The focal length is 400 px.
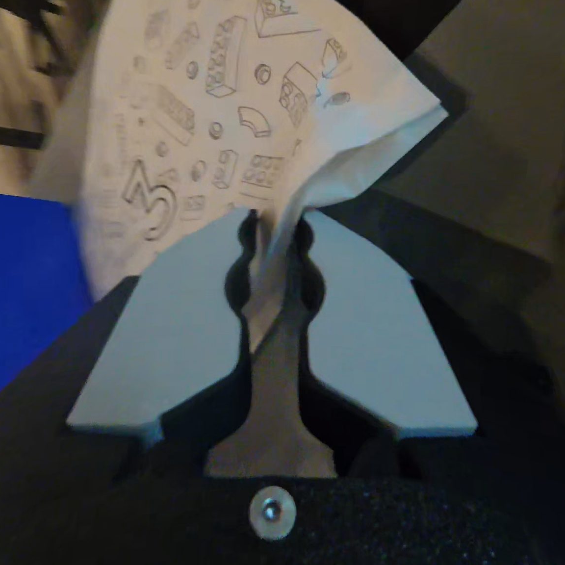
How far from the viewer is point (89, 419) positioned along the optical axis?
6.6 centimetres

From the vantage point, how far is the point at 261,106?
14.1cm

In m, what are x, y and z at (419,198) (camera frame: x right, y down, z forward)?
(0.047, -0.030, 0.134)

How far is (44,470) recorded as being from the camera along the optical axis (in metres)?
0.060

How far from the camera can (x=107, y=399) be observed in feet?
0.225

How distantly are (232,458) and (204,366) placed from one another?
15.3cm

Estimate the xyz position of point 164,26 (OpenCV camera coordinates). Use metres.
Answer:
(-0.055, -0.120, 0.171)

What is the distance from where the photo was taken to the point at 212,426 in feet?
0.242

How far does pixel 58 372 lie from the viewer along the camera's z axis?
0.073 m

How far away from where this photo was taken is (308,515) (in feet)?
0.172

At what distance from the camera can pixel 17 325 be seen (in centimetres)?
22.3

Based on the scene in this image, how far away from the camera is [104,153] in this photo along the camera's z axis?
0.725 ft

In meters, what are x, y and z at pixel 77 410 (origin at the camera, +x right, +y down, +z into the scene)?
(-0.033, 0.020, 0.067)
